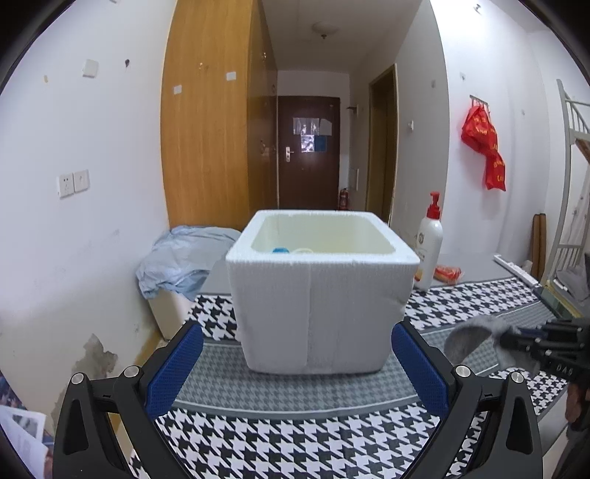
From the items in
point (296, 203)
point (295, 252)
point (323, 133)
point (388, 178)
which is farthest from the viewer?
point (296, 203)

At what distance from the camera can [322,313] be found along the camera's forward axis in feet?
0.68

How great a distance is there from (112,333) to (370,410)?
1.13 meters

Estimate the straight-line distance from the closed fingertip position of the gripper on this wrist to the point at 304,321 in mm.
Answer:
87

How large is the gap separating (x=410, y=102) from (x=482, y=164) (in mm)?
795

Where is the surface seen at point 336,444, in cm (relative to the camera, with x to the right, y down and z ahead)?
(4.1, 19.2, 16.9)

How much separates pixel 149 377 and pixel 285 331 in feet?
0.55

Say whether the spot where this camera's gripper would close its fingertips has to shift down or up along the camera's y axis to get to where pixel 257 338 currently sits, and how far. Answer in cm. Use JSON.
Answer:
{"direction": "down", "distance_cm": 5.2}

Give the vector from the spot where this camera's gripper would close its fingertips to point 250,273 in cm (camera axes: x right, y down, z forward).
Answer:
(-3.9, -2.0, 6.1)

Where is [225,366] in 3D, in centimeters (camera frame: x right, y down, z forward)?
(-9.5, 14.6, 26.6)

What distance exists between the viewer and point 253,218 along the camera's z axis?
1.001ft

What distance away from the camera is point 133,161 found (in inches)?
36.10

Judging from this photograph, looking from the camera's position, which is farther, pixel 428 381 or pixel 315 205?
pixel 315 205

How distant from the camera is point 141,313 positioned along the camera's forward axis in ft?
3.40

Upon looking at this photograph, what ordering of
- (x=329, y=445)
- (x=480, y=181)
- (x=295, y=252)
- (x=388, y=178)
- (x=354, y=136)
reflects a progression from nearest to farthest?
(x=329, y=445), (x=295, y=252), (x=480, y=181), (x=388, y=178), (x=354, y=136)

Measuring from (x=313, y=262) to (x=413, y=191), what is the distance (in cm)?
183.2

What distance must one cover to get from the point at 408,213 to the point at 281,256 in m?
1.89

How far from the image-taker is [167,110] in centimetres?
105.8

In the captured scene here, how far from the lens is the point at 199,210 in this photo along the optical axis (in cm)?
137.3

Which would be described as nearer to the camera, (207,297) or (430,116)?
(207,297)

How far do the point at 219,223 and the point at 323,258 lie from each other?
135.4 cm

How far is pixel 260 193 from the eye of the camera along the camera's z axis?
6.046 feet

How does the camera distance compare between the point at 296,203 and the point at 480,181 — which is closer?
the point at 480,181

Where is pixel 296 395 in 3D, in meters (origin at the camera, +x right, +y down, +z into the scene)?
(0.000, 0.163, 0.231)

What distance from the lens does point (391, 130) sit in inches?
83.28

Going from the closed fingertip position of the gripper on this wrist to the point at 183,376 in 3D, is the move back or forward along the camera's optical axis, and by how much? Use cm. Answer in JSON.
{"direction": "back", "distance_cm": 4.9}

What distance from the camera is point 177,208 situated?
1.36 meters
